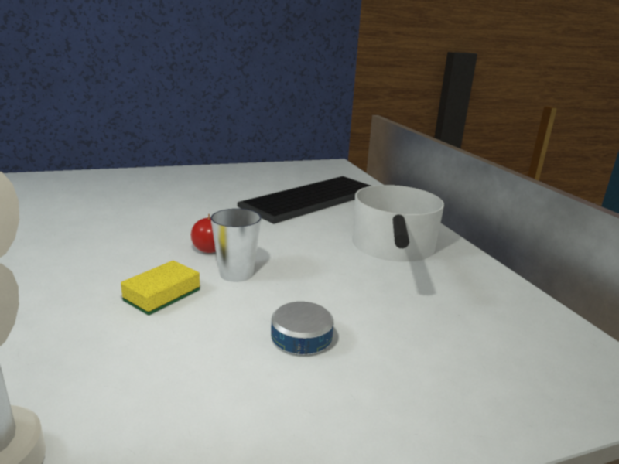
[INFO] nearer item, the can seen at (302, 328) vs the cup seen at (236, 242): The can
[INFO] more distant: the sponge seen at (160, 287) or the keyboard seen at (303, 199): The keyboard
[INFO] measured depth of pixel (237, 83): 1363 millimeters
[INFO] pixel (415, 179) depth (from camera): 1349 millimeters
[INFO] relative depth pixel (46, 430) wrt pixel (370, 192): -503 millimeters
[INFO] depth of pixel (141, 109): 1307 millimeters
